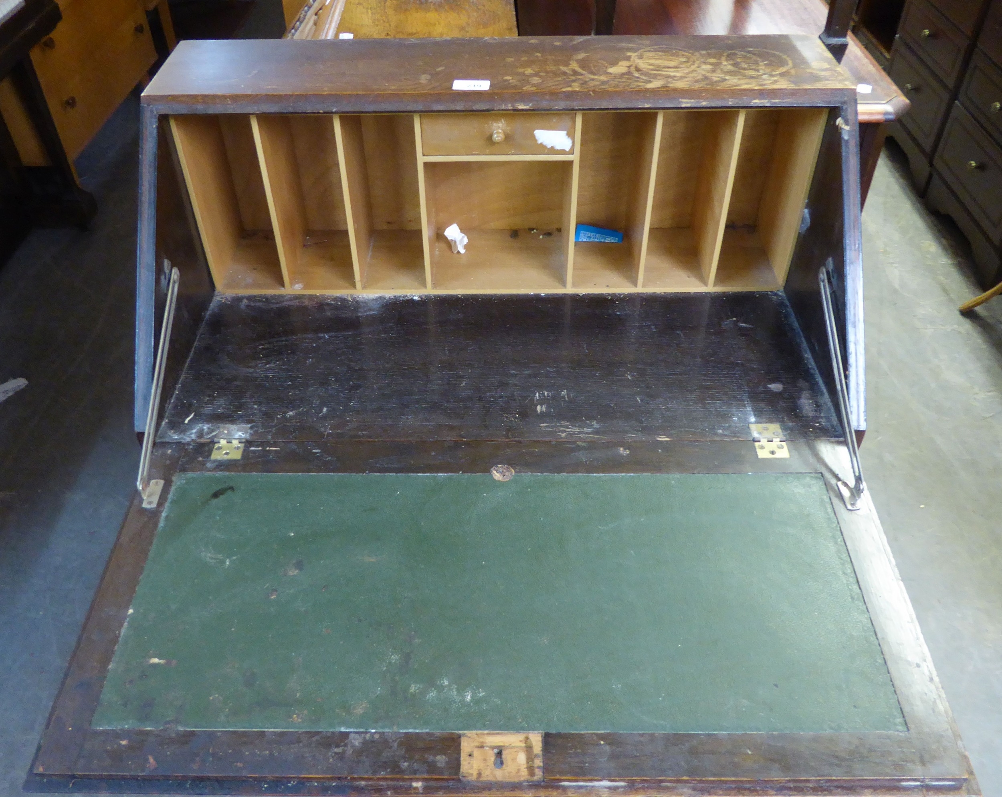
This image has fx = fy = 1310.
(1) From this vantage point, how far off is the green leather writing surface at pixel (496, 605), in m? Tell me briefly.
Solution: 1.17 meters.
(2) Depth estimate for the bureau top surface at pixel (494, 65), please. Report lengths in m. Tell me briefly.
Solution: 1.41 meters or so.
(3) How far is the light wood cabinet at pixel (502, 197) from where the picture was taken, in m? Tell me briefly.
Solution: 1.60 meters or so.
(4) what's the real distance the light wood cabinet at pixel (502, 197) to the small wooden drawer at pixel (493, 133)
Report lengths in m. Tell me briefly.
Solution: approx 0.22 meters
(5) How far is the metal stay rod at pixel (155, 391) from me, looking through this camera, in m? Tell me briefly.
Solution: Depth: 1.32 meters.
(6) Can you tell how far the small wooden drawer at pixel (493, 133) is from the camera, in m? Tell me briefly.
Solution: Roughly 1.38 meters from the viewpoint.
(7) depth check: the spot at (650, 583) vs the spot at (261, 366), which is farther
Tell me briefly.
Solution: The spot at (261, 366) is further away.
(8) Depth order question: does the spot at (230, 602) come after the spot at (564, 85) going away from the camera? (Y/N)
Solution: N.
